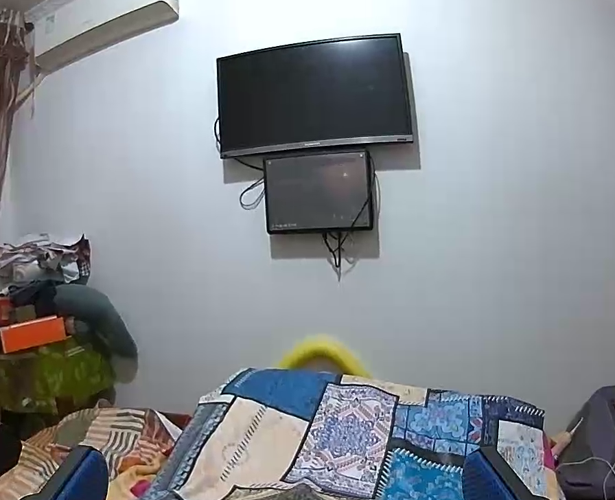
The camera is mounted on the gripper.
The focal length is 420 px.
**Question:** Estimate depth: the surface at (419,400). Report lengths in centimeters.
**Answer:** 88.6 cm

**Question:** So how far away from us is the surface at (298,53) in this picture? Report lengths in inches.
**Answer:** 60.5 in

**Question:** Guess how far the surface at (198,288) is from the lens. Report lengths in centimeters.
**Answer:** 174.0 cm

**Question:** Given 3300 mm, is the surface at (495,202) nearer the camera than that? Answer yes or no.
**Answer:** yes

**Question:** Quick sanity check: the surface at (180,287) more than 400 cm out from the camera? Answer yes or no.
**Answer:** no

